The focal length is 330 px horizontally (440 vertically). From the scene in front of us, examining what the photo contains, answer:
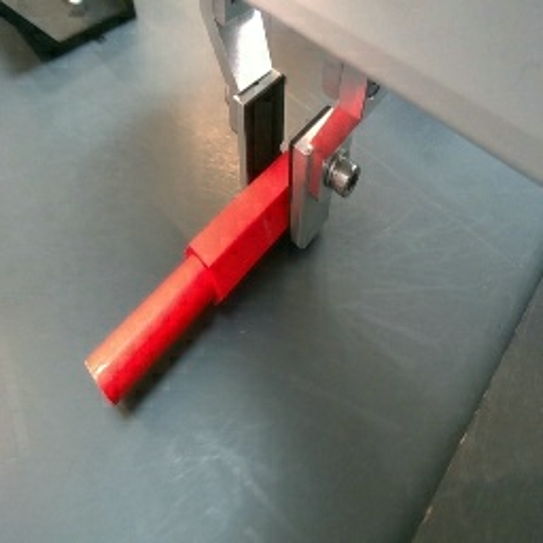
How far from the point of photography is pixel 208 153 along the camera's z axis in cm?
17.5

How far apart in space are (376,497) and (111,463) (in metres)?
0.086

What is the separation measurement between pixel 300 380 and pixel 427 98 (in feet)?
0.266

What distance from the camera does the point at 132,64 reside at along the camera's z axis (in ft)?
0.697

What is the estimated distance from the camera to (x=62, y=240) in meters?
0.149

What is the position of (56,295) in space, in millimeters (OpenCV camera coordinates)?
(-87, 8, 136)

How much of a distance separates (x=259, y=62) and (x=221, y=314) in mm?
78

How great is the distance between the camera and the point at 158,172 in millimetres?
169

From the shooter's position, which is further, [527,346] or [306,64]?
[306,64]

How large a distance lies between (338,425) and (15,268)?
0.142 m

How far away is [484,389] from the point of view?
119 mm

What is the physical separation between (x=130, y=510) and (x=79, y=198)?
112 mm

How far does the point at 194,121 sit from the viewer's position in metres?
0.186

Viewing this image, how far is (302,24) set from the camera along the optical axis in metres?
0.078

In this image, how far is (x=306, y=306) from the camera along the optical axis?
0.134m

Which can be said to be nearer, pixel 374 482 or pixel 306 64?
pixel 374 482

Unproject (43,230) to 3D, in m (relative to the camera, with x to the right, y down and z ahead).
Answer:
(-0.103, -0.014, 0.152)

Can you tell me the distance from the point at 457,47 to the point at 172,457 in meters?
0.112

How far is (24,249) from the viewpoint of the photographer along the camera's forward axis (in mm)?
147

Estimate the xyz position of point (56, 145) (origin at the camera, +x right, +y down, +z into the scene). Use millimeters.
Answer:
(-113, -51, 178)

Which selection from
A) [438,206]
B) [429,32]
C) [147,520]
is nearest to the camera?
[429,32]

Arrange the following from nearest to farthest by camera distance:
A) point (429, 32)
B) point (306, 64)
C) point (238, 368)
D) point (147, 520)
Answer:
point (429, 32)
point (147, 520)
point (238, 368)
point (306, 64)

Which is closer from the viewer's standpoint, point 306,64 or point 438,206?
point 438,206
